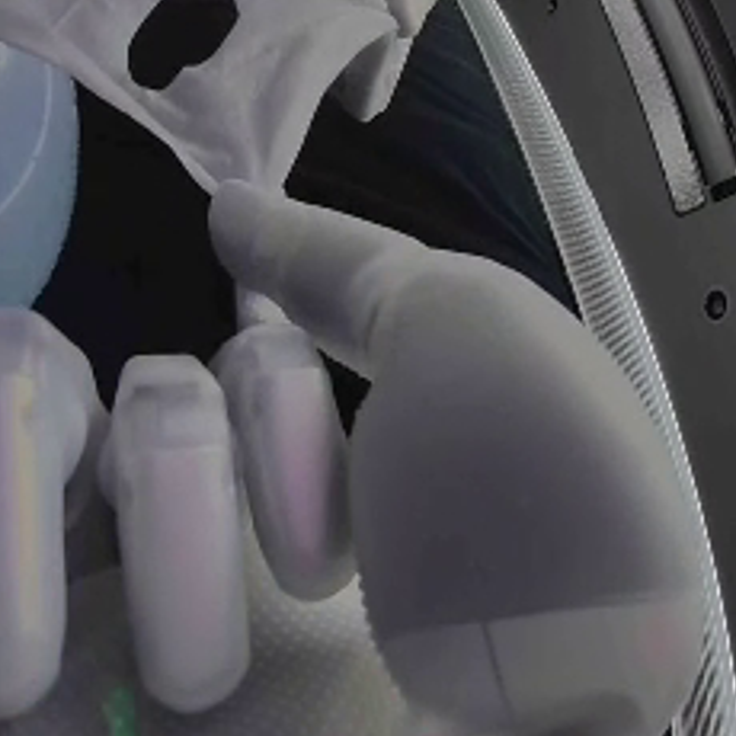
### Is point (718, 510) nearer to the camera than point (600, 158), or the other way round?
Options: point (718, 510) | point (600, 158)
point (718, 510)

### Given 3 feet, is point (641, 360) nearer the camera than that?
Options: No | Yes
No

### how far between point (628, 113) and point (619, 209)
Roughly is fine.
1 foot

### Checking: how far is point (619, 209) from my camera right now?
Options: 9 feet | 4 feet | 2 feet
4 feet

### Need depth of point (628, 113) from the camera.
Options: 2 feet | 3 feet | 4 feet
4 feet

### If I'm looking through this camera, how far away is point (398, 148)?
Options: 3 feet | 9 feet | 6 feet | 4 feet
4 feet

